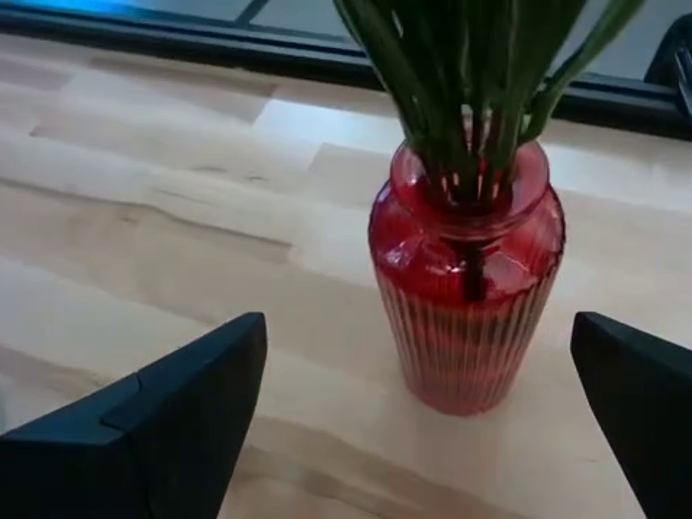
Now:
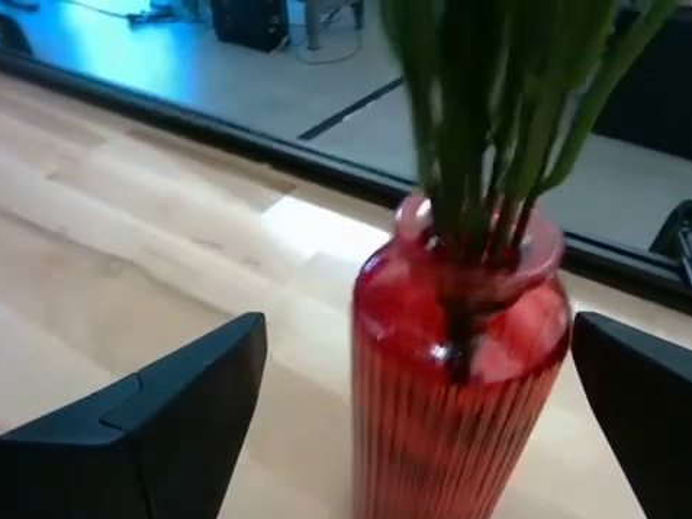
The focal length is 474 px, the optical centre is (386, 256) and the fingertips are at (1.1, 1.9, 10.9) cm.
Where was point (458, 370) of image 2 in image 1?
[471, 293]
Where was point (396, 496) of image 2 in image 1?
[440, 374]
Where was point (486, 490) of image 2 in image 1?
[511, 360]
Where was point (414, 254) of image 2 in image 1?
[413, 208]
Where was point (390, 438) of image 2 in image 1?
[425, 342]
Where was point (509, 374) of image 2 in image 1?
[516, 288]
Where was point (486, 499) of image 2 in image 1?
[512, 364]
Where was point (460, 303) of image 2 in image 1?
[463, 243]
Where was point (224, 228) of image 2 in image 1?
[220, 149]
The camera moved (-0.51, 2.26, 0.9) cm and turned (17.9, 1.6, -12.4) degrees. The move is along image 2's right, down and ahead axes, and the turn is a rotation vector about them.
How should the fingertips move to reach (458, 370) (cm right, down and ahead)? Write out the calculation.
Match in image 1: (471, 293)
Lens distortion: small
Without the rotation = (471, 293) rotated by (-17.9, -1.6, 12.4) degrees = (436, 467)
Disparity in y = 467 - 370 = 97 px
Pixels from centre = 467 - 256 = 211 px
Depth = (focal length * move down - pixels from centre * move ahead) / disparity = (474 * 2.26 - 211 * 0.9) / 97 = (1071.24 - 189.9) / 97 = 881.34 / 97 = 9.1 cm
Right of the camera = (x - centre x) * depth / focal length = (458 - 386) * 9.1 / 474 = 1.4 cm
Down from the camera = (y - centre y) * depth / focal length = (370 - 256) * 9.1 / 474 = 2.2 cm
From the fingertips = (right, down, depth) - fingertips = (1.4, 2.2, 9.1) - (1.1, 1.9, 10.9) = (0.3, 0.3, -1.8) cm
Would closing now pinch that exact spot? yes
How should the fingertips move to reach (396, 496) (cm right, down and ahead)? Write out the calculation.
Match in image 1: (440, 374)
Lens distortion: small
Without the rotation = (440, 374) rotated by (-17.9, -1.6, 12.4) degrees = (386, 558)
Disparity in y = 558 - 496 = 62 px
Pixels from centre = 558 - 256 = 302 px
Depth = (focal length * move down - pixels from centre * move ahead) / disparity = (474 * 2.26 - 302 * 0.9) / 62 = (1071.24 - 271.8) / 62 = 799.44 / 62 = 12.9 cm
Right of the camera = (x - centre x) * depth / focal length = (396 - 386) * 12.9 / 474 = 0.3 cm
Down from the camera = (y - centre y) * depth / focal length = (496 - 256) * 12.9 / 474 = 6.5 cm
From the fingertips = (right, down, depth) - fingertips = (0.3, 6.5, 12.9) - (1.1, 1.9, 10.9) = (-0.8, 4.6, 2.0) cm
Would closing now pinch that exact spot? no
